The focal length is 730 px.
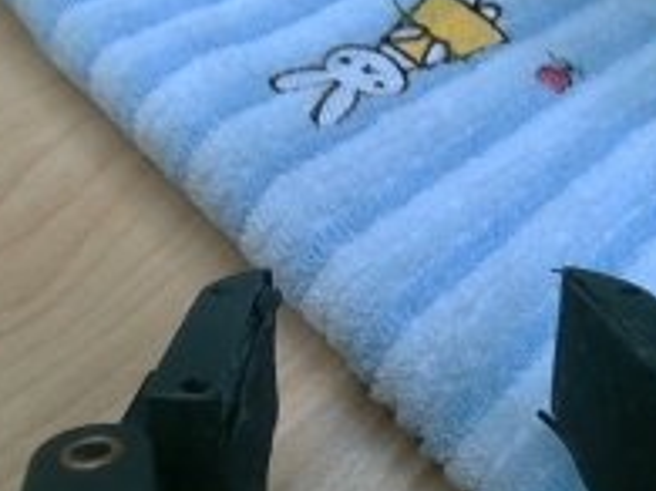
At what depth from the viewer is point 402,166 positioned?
14.4cm

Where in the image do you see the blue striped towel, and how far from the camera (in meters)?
(570, 186), 0.144 meters

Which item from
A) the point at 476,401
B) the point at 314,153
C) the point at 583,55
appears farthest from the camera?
the point at 583,55

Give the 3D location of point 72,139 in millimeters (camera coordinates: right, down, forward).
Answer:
(-59, -24, 170)

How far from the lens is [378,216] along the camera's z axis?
0.137 m

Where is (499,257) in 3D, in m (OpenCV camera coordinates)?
(0.032, 0.002, 0.134)

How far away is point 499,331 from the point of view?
0.125 metres

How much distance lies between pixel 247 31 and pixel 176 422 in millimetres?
114

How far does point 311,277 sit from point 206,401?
0.061 meters

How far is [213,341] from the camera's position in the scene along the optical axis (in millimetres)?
82

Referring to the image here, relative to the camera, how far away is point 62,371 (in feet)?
0.441

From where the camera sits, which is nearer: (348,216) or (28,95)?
(348,216)

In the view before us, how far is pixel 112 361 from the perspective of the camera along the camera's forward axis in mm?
136

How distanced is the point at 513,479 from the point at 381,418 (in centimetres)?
2.6

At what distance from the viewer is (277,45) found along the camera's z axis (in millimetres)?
164

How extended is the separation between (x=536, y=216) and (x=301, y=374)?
5.4 cm

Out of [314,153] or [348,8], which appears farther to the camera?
[348,8]

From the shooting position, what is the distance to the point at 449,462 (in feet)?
0.387
